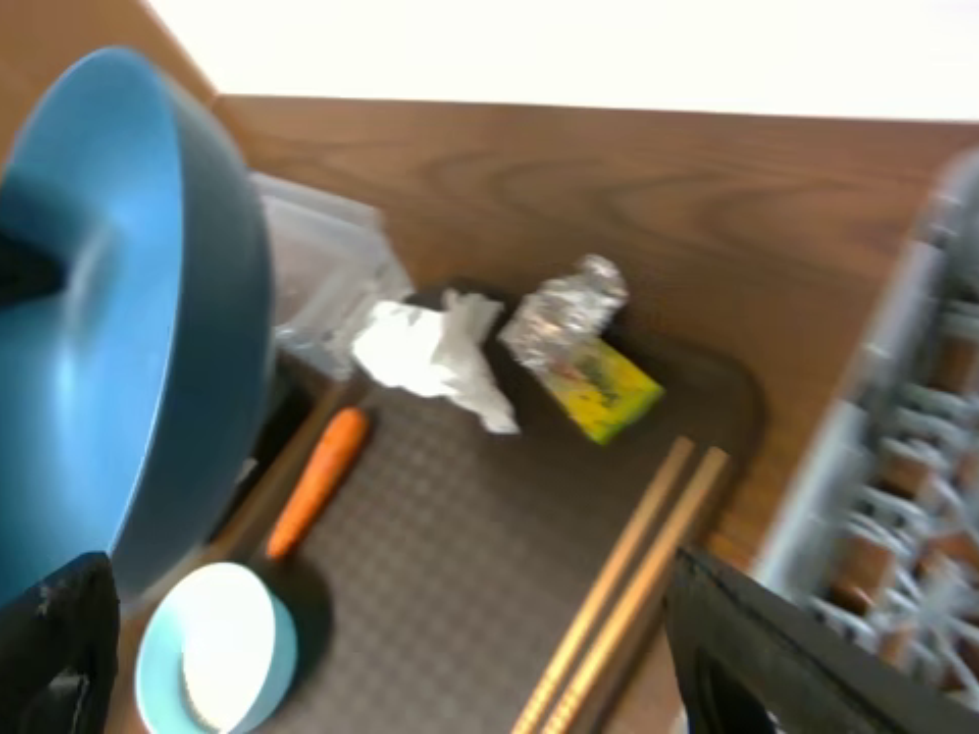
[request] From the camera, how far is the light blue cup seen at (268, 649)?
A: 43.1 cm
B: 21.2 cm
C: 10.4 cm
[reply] A
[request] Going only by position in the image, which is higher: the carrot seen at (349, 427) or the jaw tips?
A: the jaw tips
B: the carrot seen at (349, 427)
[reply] B
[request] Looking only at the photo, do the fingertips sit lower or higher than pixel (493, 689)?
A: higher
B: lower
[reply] A
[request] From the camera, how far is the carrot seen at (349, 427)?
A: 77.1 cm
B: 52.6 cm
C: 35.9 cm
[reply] B
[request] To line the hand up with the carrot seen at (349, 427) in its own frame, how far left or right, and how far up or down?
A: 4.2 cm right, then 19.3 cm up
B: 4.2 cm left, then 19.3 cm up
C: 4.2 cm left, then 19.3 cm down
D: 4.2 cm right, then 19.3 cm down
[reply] C
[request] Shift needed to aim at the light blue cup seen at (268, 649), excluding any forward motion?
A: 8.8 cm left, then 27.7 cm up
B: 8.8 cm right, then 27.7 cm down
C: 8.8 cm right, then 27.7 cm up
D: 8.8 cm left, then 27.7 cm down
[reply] D
